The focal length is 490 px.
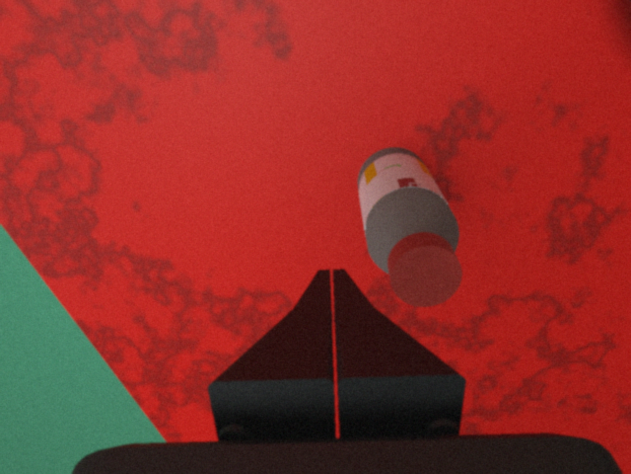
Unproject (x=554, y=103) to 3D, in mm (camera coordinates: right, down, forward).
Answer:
(143, -80, 291)

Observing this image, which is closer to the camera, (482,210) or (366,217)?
(366,217)

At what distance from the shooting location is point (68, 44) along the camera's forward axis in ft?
0.930

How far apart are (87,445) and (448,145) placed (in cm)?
189.8

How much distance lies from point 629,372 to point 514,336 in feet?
0.329

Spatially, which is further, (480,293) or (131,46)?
(480,293)

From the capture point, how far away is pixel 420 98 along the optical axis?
0.292 meters

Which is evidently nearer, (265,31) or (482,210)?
(265,31)

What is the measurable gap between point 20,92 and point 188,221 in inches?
4.96

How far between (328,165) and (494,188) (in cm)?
10.8

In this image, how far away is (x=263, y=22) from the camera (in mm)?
276

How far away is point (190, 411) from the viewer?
407 millimetres

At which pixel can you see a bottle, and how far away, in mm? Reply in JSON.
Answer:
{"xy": [409, 227], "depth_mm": 217}

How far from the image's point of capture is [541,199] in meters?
0.318

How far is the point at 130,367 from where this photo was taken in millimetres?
388

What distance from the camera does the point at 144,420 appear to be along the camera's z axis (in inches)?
66.89

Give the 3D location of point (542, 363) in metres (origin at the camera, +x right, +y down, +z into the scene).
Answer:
(0.175, 0.098, 0.377)

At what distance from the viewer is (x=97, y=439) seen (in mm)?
1747
